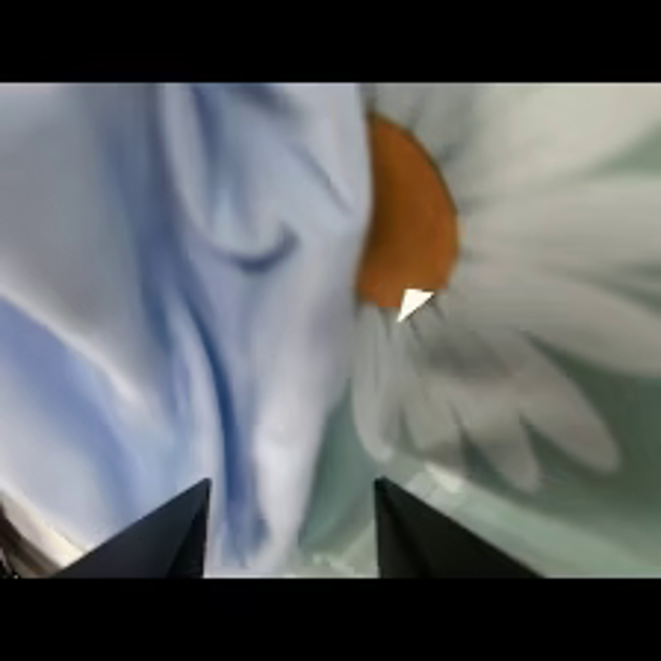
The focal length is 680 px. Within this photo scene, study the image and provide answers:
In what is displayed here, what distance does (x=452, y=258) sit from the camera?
136 millimetres

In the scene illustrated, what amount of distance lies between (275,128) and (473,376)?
7.0cm

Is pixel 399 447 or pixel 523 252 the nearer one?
pixel 523 252

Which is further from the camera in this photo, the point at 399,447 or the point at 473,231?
the point at 399,447

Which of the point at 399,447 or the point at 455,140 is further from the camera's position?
the point at 399,447

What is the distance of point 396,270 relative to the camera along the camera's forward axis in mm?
149

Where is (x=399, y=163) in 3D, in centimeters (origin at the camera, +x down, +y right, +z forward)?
(-4.0, 2.2, 13.3)

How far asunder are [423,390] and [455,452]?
18 mm

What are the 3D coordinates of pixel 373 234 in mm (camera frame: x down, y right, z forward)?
(-29, 19, 148)

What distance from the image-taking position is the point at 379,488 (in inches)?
7.45

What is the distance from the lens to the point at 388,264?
0.490ft

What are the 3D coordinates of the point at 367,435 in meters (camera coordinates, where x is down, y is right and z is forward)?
(0.019, 0.022, 0.189)

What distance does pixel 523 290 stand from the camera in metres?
0.129

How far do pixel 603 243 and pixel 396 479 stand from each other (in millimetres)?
95

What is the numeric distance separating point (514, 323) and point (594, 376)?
0.058ft

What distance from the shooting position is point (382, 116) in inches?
5.12

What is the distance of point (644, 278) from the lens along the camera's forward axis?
0.367ft

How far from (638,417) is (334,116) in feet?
0.270

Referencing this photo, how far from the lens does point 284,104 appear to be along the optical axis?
143 millimetres

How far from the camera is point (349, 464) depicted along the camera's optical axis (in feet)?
0.664
